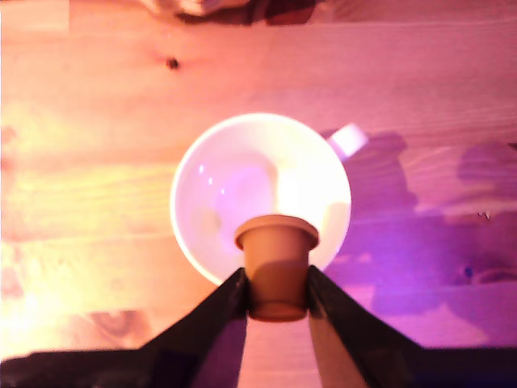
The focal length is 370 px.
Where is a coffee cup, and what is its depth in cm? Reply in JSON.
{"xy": [242, 194], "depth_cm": 23.9}
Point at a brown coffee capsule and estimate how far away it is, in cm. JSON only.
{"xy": [275, 267], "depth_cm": 11.4}
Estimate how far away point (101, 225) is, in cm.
24.2
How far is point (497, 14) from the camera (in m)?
0.268
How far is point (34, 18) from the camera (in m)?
0.260
